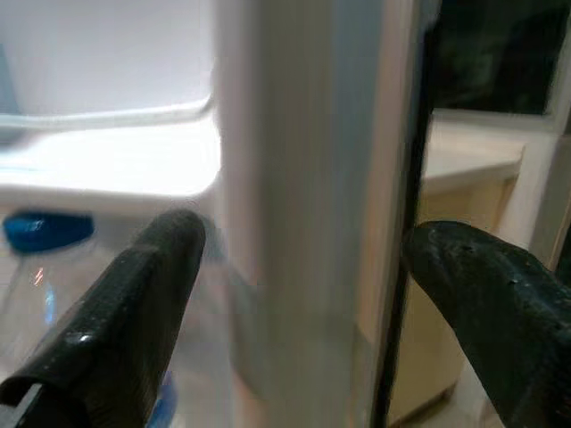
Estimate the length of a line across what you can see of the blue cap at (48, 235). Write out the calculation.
Physical size ~ 1.4 cm
Edge pixels: (48, 213), (48, 250)
Size in pixels = 250 - 213 = 37 px
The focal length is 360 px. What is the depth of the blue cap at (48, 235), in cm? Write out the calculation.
Depth = focal length * physical size / size in pixels = 360 * 1.4 / 37 = 13.6 cm
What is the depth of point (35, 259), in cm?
13.4
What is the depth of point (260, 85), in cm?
9.1
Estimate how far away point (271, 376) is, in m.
0.120
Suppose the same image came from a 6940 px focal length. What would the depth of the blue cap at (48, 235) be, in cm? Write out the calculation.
Depth = focal length * physical size / size in pixels = 6940 * 1.4 / 37 = 262.6 cm
